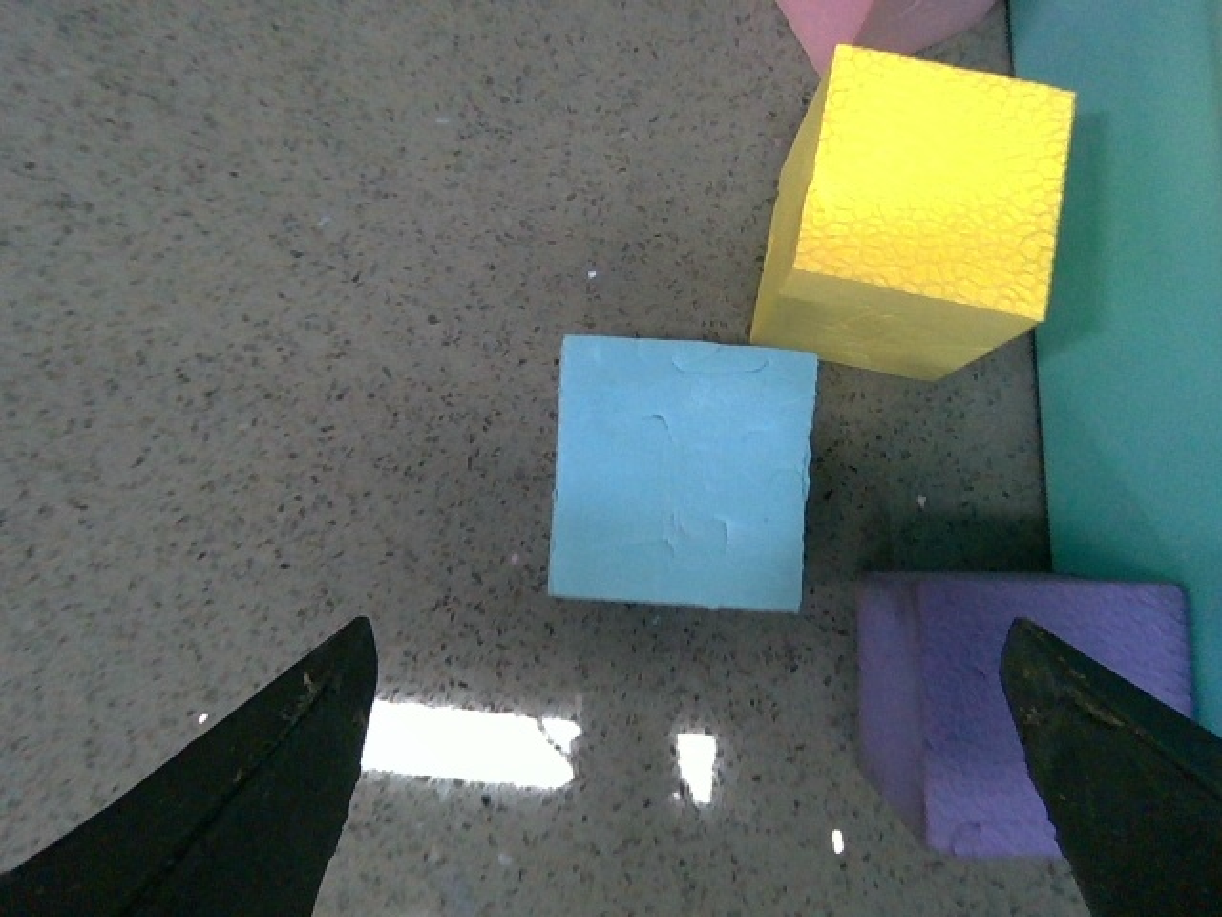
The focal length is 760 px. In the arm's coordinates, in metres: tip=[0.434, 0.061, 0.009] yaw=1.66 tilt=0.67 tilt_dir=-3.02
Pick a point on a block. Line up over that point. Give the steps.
Block: pixel (684, 434)
Spot straight below the gripper: (653, 615)
Error right in the image ≈ 0.005 m
Error up in the image ≈ 0.039 m
Image right, in the arm's axes = (cos(yaw), sin(yaw)) = (cos(1.66), sin(1.66)) = (-0.089, 0.996)
Image up, in the arm's axes = (-sin(yaw), cos(yaw)) = (-0.996, -0.089)
Move = error right · image right + error up · image up = 0.005 · (-0.089, 0.996) + 0.039 · (-0.996, -0.089) = (-0.039, 0.002) m
Target = tip + move = (0.434, 0.061) + (-0.039, 0.002) = (0.395, 0.063) m
Distance to move = √((-0.039)² + 0.002²) = 0.039 m
Already lined up (within 0.02 m)? 0.039 ≥ 0.02, so no
